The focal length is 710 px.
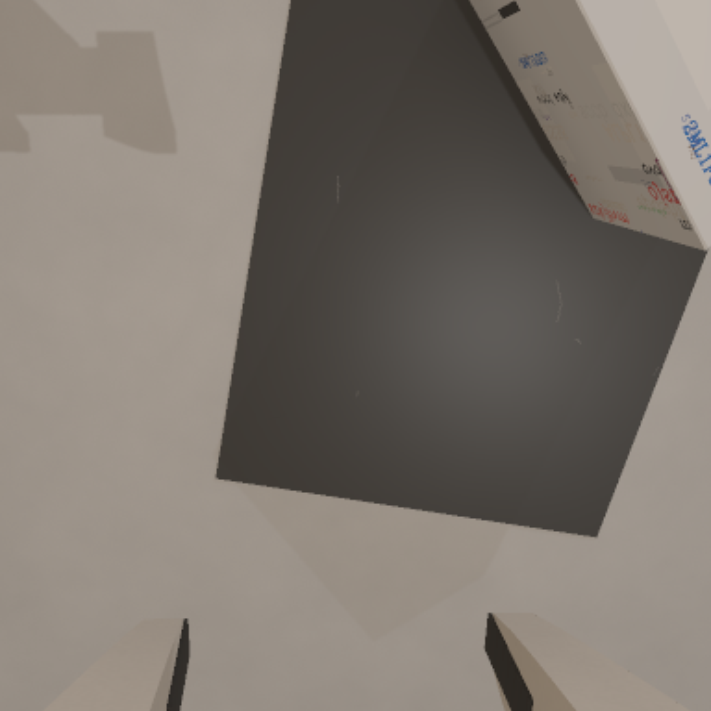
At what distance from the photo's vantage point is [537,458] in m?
0.38

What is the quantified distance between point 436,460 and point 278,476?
84mm

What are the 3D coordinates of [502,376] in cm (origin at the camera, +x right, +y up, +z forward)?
(7.4, -1.1, 36.8)

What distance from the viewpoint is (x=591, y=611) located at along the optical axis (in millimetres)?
419

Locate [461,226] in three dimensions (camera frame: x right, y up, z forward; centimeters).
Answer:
(4.9, 6.0, 34.3)

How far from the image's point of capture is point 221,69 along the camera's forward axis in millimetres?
314

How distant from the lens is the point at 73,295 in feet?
1.10

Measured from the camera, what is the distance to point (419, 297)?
35.2 cm

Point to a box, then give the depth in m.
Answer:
(661, 50), 0.235 m

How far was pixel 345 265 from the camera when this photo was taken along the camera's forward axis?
13.52 inches

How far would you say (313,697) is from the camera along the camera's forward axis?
1.381 feet

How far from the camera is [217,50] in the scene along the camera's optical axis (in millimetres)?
312
